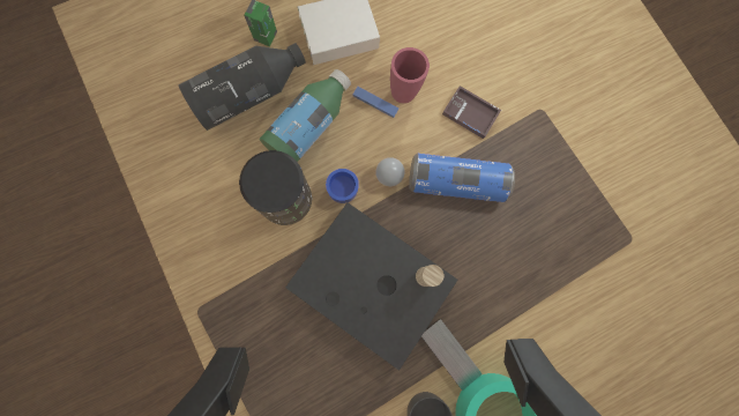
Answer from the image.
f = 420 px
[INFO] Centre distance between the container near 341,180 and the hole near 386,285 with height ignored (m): 0.147
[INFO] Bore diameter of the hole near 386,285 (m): 0.026
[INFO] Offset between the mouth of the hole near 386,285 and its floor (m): 0.014
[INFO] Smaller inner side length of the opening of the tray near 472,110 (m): 0.042
